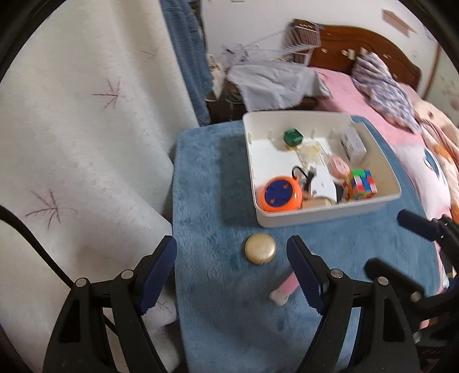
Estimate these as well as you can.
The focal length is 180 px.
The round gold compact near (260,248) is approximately 0.055 meters in width.
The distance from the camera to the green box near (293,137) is 0.374 meters.
